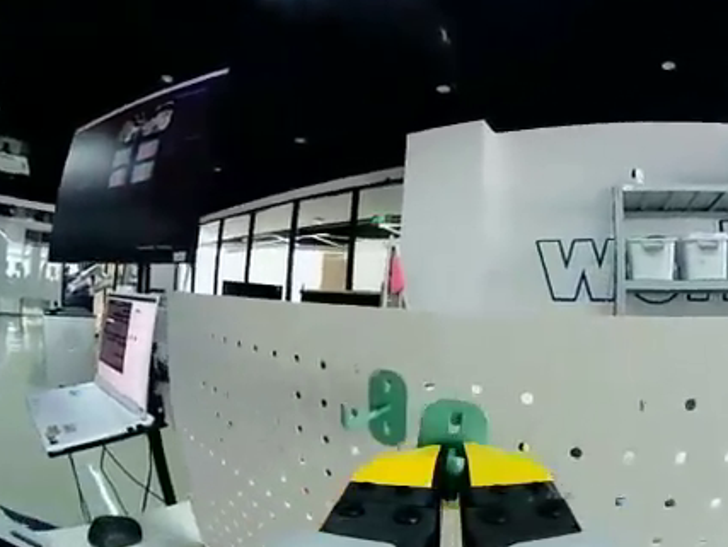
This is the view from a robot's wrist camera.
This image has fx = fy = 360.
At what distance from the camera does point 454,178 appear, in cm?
268.3
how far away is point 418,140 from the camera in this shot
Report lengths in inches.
115.3
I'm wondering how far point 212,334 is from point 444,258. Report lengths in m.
2.464
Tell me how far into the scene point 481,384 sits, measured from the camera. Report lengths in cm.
16.2
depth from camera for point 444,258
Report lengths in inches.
104.9
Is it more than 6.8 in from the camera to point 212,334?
yes
